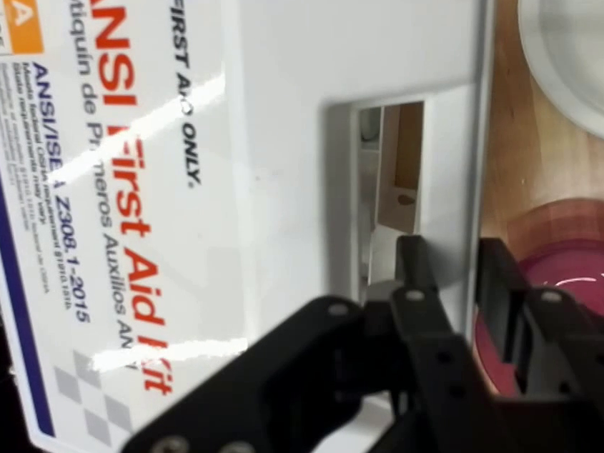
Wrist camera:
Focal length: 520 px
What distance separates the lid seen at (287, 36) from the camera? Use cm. 14.5 centimetres.
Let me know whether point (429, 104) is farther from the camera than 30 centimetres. No.
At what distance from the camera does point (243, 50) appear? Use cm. 15.3 centimetres.
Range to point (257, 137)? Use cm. 15.9 centimetres.
